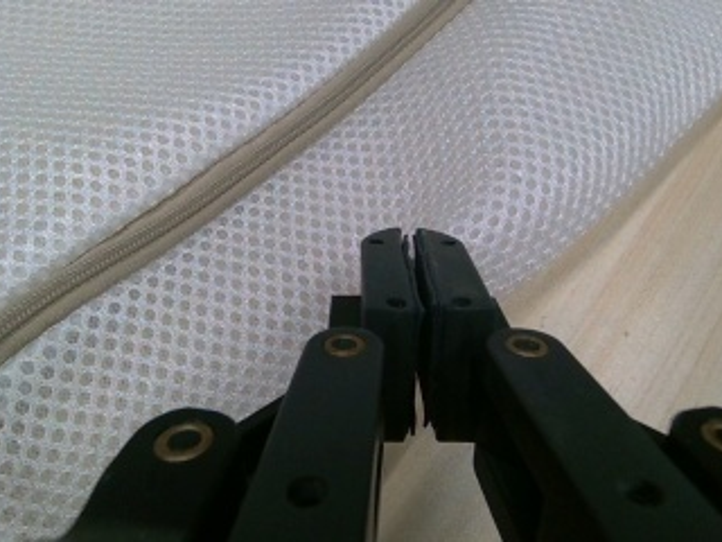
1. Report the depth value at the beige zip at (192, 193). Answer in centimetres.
Its depth is about 11.8cm.
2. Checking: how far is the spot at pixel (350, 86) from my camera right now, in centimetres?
Roughly 13.4cm from the viewpoint.
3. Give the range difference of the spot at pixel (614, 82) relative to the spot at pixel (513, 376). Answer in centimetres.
7.4cm farther.
